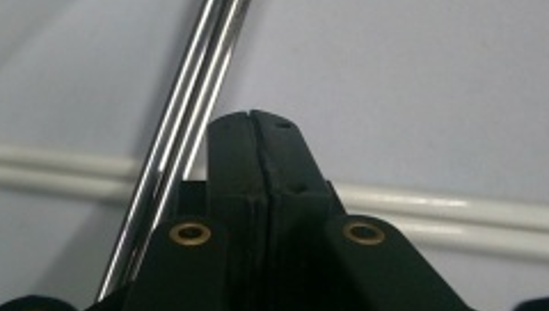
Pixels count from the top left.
Locate the metal chopsticks and estimate the distance from the camera (cm).
Answer:
(200, 81), 14.6cm
Point to the white chopsticks, then give the depth in cm.
Answer:
(5, 163), 12.2cm
How far apart are point (49, 83) and point (223, 136) in real space, point to point?
Answer:
6.9cm
